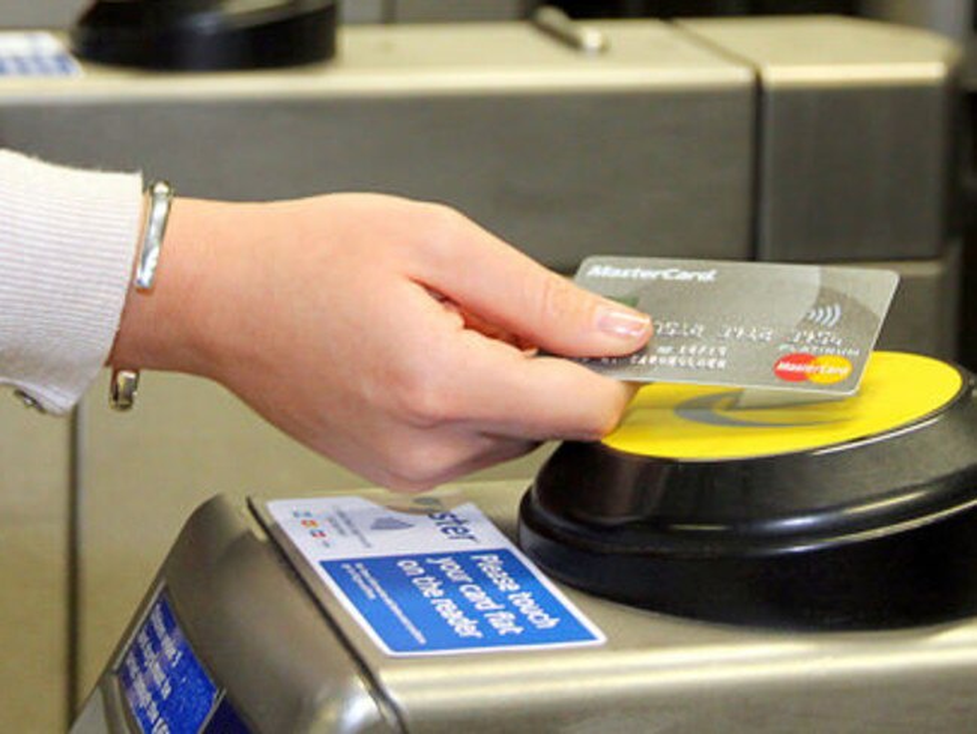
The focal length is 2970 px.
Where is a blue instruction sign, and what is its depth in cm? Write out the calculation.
Pixel: (430, 578)
Opposite edges: (268, 506), (601, 641)
Apparent size = √((601 - 268)² + (641 - 506)²) = 359 px
Actual size ≈ 9.3 cm
Depth = focal length · actual size / apparent size = 2970 · 9.3 / 359 = 76.9 cm
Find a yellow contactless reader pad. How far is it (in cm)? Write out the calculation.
Pixel: (780, 424)
Opposite edges: (603, 442), (961, 388)
Apparent size = √((961 - 603)² + (442 - 388)²) = 362 px
Actual size ≈ 9.5 cm
Depth = focal length · actual size / apparent size = 2970 · 9.5 / 362 = 77.9 cm
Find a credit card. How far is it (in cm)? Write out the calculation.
Pixel: (746, 322)
Opposite edges: (574, 280), (878, 331)
Apparent size = √((878 - 574)² + (331 - 280)²) = 308 px
Actual size ≈ 8.2 cm
Depth = focal length · actual size / apparent size = 2970 · 8.2 / 308 = 79.1 cm
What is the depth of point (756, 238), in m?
1.125
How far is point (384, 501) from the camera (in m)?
0.829
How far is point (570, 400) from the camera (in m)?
0.785
